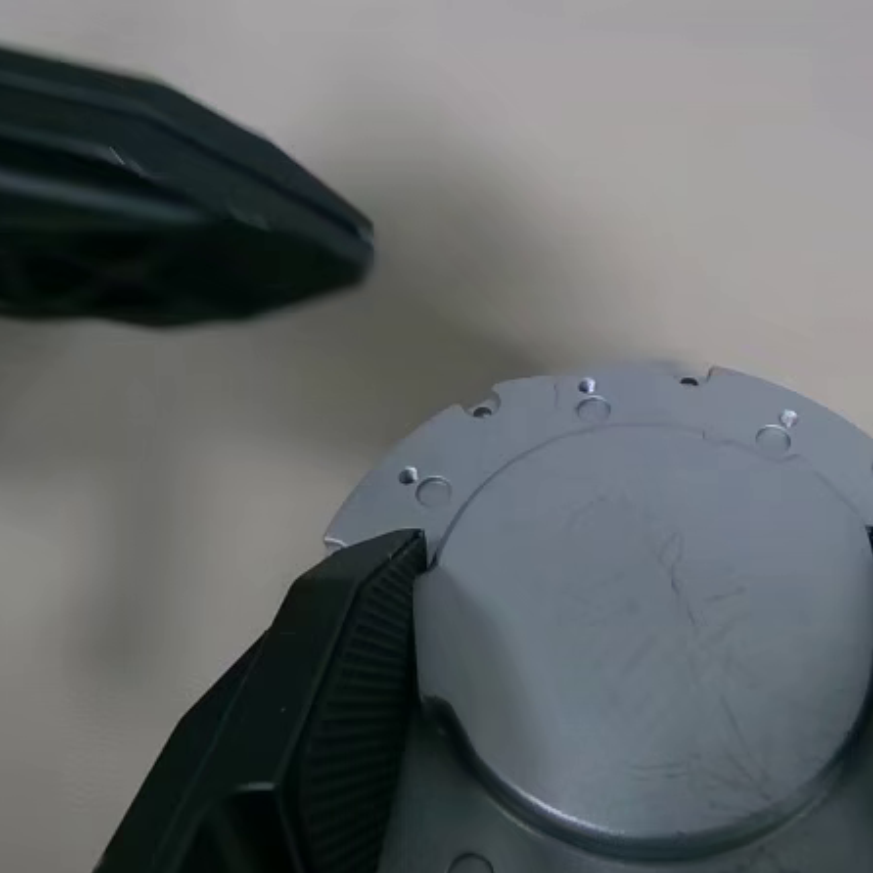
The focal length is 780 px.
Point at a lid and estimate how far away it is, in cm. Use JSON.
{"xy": [98, 196], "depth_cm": 8.6}
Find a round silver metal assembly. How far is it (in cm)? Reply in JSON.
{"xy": [654, 738], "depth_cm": 8.1}
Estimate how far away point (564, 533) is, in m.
0.096
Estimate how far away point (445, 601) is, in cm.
9.1
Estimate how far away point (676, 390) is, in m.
0.113
